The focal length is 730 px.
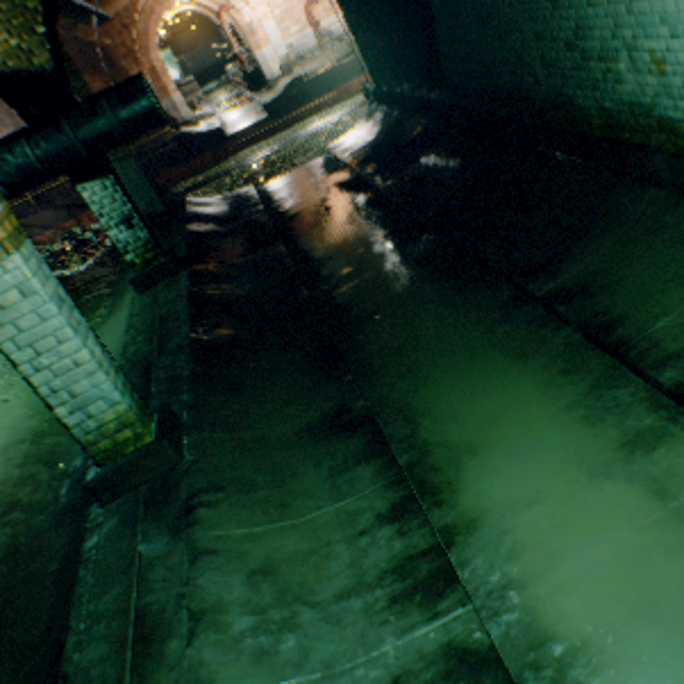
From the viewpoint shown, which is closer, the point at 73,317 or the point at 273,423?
the point at 73,317

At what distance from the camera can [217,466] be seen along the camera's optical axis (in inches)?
210

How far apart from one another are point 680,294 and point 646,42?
195cm

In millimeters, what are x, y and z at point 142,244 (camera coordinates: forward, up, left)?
(9884, 1286, 2534)

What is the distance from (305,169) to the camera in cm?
1459

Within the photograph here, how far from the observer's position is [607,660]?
3.12 meters

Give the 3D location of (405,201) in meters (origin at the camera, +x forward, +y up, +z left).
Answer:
(9.58, 1.87, -0.90)

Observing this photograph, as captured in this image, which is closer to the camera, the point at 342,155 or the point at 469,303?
the point at 469,303

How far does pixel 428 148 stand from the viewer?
10695 millimetres

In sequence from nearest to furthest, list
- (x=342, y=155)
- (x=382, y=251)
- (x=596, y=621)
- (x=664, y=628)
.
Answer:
(x=664, y=628) → (x=596, y=621) → (x=382, y=251) → (x=342, y=155)

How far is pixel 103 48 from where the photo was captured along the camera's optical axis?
1056 inches

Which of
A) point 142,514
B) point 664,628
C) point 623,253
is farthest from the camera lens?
point 623,253

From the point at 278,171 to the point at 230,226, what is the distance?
1569 cm

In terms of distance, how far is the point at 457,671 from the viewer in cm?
330

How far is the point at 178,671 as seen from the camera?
3.68 meters

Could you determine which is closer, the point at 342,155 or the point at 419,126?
the point at 419,126

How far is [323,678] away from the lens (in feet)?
11.6

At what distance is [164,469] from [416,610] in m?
2.41

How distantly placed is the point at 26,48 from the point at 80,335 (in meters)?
5.05

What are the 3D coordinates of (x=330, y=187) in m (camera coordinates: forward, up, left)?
(12.48, 2.64, 0.12)

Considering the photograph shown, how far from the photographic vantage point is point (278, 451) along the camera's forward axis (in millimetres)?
5516

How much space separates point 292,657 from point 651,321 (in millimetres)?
3125

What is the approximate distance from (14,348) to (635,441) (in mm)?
3963
